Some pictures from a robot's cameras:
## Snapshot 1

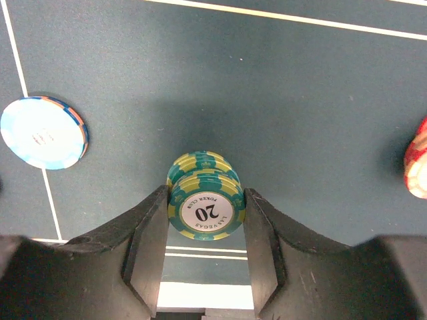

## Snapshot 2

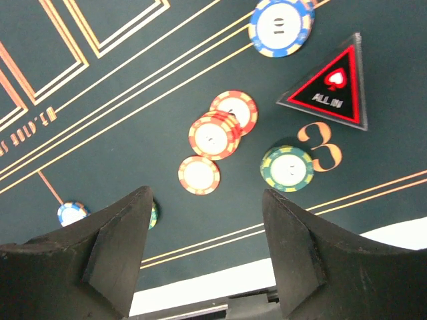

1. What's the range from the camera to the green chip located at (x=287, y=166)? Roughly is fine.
215 mm.
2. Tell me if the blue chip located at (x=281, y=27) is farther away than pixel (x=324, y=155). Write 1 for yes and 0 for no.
0
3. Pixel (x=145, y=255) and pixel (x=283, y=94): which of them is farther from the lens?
Pixel (x=145, y=255).
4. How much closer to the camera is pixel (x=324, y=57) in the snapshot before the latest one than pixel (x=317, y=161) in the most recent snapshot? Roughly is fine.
97 mm.
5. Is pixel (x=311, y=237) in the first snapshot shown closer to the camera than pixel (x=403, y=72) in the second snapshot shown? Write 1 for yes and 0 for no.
1
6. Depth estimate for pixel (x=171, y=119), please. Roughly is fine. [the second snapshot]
237 mm.
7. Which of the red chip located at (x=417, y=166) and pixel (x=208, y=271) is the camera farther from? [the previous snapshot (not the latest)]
Pixel (x=208, y=271).
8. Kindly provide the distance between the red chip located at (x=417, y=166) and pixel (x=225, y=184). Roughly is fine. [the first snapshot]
107 mm.
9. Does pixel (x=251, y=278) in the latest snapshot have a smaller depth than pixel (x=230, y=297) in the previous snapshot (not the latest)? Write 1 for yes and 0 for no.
0
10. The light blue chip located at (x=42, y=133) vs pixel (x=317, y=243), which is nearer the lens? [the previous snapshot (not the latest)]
Pixel (x=317, y=243).
